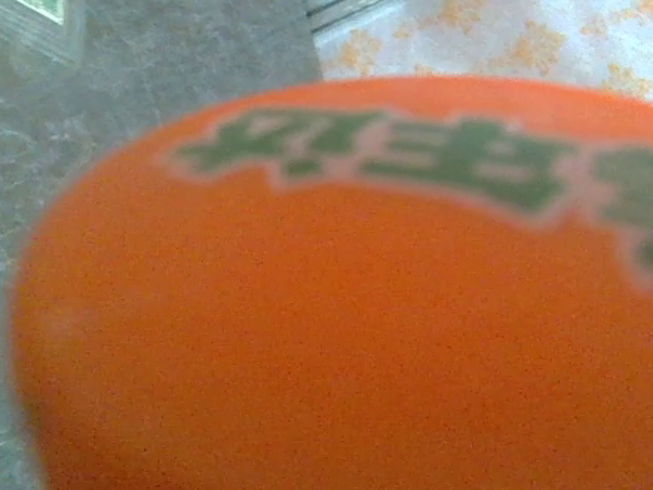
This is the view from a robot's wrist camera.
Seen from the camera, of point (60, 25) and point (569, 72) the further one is point (569, 72).
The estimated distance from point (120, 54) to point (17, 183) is 12.4 centimetres.
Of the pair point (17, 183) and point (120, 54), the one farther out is point (120, 54).
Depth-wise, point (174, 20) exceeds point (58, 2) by 17.1 centimetres.
